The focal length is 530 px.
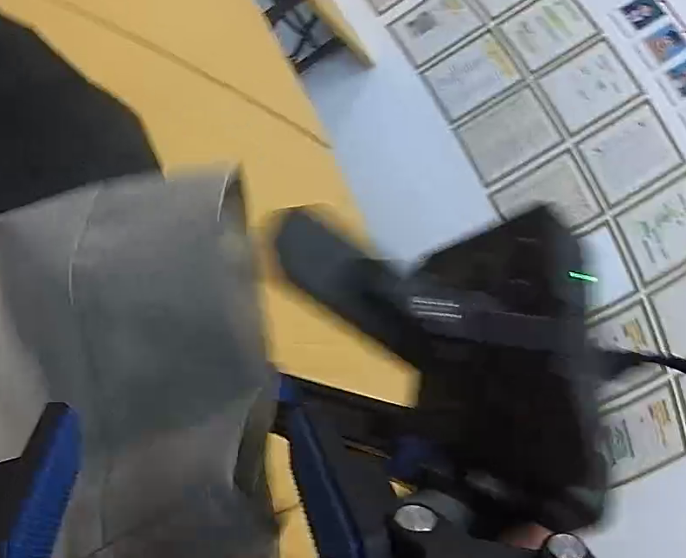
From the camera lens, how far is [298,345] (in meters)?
0.433

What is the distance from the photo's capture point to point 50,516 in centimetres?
8.2

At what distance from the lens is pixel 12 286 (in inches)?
6.72

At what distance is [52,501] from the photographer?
84 mm

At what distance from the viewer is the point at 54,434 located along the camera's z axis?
9.5cm

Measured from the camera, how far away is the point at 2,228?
17.5cm
